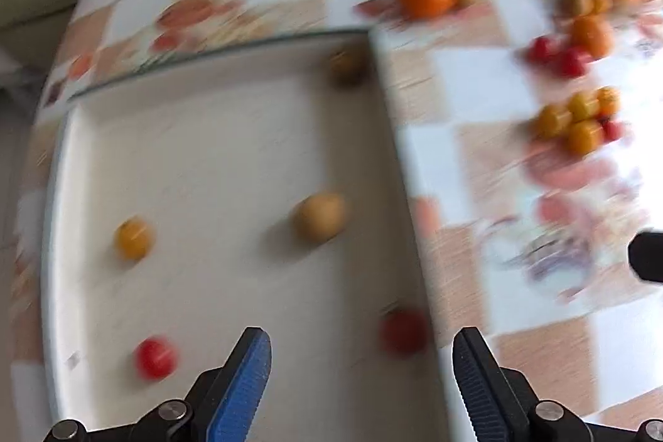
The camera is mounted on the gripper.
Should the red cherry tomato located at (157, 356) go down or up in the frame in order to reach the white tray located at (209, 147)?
Up
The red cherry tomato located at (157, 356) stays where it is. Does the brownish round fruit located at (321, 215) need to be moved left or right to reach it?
Left
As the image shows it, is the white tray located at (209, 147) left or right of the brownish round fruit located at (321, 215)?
Left
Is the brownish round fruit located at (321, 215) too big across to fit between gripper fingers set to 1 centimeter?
Yep
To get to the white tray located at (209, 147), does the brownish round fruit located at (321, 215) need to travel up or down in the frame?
Up
